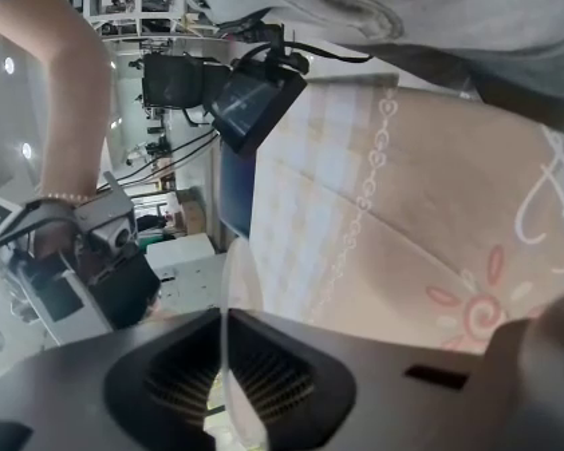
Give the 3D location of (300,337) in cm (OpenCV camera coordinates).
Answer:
(0.7, 3.6, 6.4)

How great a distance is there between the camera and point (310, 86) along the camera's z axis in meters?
0.30

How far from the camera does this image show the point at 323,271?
0.38m

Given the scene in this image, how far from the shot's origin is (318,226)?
0.37 m

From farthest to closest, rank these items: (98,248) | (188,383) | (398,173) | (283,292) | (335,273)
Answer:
(283,292)
(335,273)
(398,173)
(98,248)
(188,383)

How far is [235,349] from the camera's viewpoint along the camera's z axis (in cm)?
7.7

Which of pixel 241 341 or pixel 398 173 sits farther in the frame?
pixel 398 173

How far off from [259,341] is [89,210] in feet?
0.56

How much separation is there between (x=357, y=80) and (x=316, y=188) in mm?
176

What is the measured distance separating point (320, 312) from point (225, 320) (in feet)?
1.18

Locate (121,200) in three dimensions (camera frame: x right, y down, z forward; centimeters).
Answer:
(-14.4, -2.2, 14.5)

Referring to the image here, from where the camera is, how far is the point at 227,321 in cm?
8.0

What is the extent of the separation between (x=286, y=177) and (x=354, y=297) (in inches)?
9.98

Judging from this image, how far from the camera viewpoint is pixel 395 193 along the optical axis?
0.809 feet

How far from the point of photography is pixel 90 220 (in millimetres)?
118

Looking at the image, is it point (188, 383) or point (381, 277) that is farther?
point (381, 277)

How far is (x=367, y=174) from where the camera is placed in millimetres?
273

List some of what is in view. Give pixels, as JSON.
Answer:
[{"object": "white plate", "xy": [231, 277]}]
